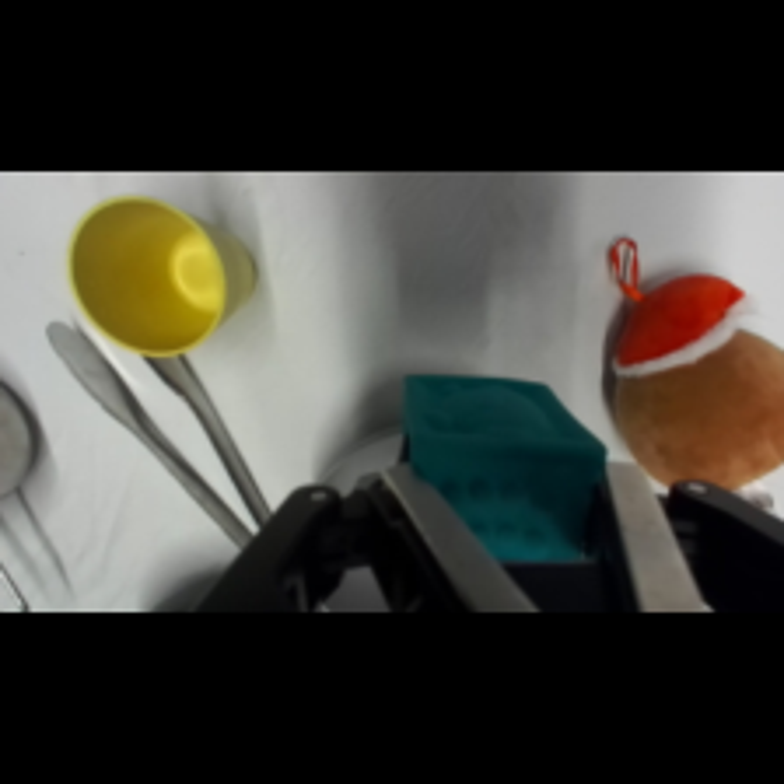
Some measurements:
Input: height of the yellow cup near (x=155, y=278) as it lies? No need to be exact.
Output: Its top is 8 cm up.
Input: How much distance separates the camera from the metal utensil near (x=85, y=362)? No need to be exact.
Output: The camera is 29 cm from the metal utensil near (x=85, y=362).
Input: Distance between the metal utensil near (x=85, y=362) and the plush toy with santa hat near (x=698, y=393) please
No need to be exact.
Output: Roughly 39 cm.
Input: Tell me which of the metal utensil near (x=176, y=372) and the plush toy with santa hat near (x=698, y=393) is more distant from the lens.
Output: My answer is the metal utensil.
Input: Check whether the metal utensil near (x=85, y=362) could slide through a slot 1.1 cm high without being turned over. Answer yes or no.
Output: no
